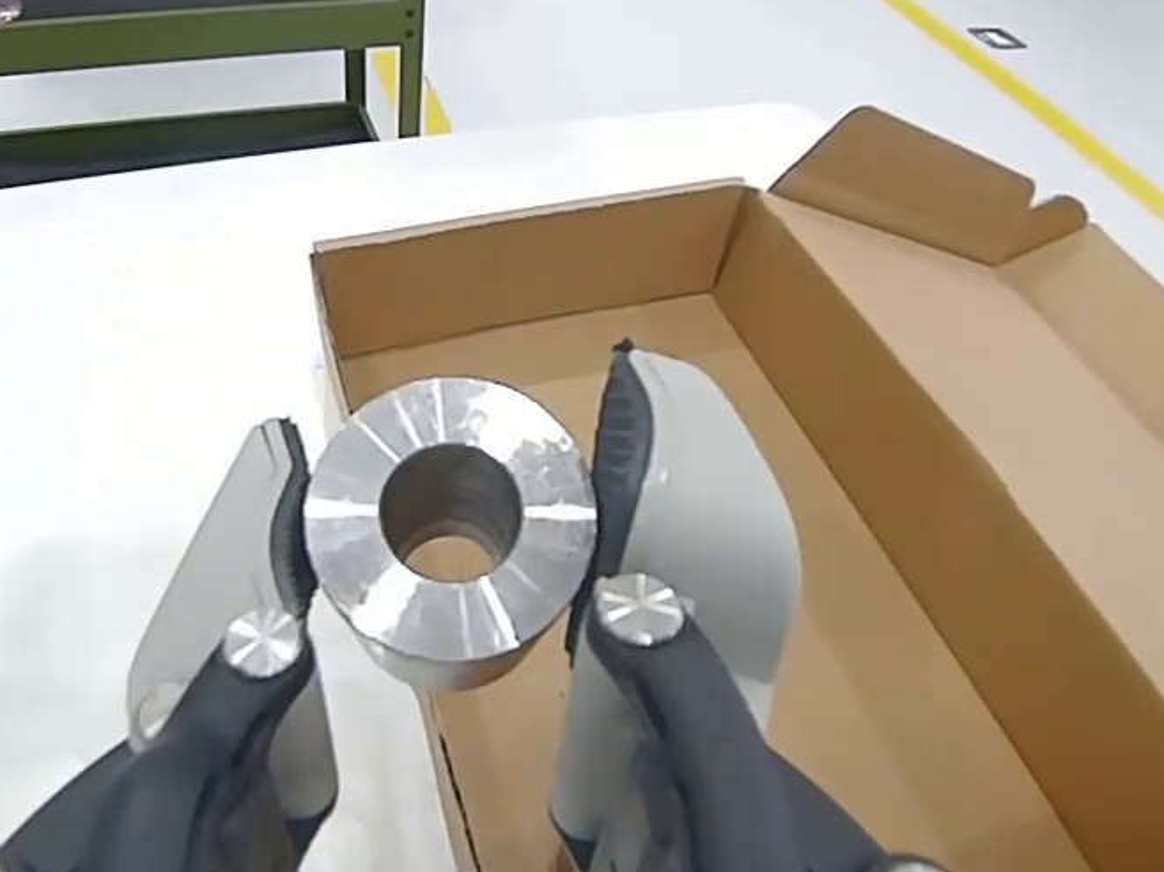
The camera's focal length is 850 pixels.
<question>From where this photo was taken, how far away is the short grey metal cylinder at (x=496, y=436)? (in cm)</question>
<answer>11 cm</answer>
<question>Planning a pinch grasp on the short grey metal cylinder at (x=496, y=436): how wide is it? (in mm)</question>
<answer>38 mm</answer>
